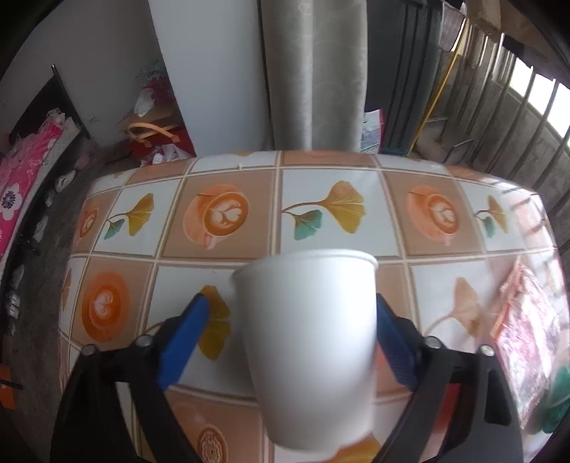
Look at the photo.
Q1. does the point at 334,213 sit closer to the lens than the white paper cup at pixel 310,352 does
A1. no

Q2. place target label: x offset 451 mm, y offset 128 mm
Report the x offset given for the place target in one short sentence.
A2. The x offset for the place target is 451 mm.

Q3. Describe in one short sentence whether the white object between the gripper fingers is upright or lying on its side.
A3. It is upright.

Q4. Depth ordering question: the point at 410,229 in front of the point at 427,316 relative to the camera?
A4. no

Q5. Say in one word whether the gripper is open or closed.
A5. Open

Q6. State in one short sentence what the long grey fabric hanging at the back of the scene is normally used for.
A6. It looks like a curtain, which is normally used to cover a window or screen off a space.

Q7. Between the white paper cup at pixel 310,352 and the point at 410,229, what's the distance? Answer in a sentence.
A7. I'd say 138 mm.

